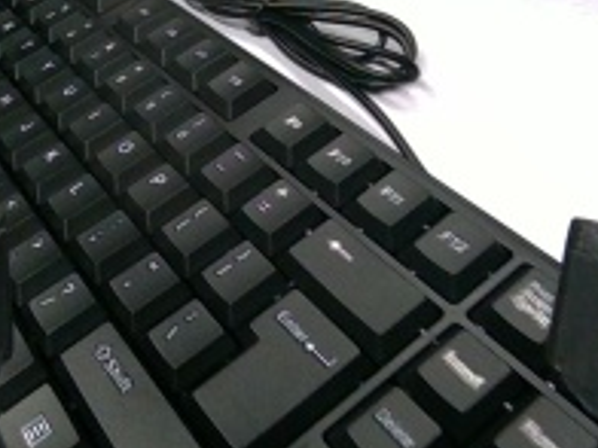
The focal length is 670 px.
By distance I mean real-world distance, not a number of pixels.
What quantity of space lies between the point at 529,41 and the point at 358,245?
116 mm

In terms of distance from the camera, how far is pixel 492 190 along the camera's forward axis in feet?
0.623

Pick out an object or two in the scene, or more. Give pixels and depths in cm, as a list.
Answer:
- keyboard [178, 196]: 17.7 cm

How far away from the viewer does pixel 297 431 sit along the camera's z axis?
13.8 centimetres

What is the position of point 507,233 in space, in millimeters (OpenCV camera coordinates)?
(47, 2, 160)

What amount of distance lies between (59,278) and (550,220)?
0.128 meters

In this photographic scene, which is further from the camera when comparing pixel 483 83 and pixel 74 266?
pixel 483 83

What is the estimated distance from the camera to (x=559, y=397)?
5.35 inches

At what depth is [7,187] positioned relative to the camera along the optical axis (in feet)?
0.613

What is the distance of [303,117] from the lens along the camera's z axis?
18.8cm

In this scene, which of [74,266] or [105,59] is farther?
[105,59]

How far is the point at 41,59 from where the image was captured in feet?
0.736

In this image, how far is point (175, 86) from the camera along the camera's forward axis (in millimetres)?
205

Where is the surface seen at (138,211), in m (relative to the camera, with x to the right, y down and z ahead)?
(-0.044, -0.003, 0.176)

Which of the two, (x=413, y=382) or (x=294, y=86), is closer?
(x=413, y=382)

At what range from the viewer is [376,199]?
16.7 cm

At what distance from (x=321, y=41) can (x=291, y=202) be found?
84mm

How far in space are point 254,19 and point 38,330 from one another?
145 millimetres
